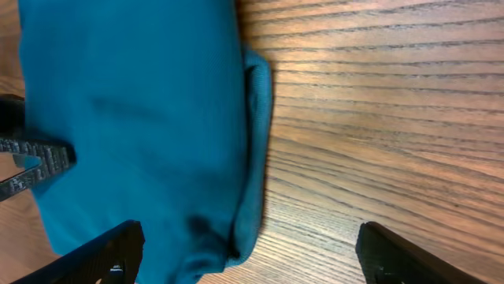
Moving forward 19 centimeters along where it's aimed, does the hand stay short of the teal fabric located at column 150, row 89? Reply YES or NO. NO
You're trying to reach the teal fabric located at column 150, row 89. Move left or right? I'm going with left.
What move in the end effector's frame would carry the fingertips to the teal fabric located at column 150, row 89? It's 7.0 centimeters left, 3.0 centimeters up and 10.4 centimeters forward.
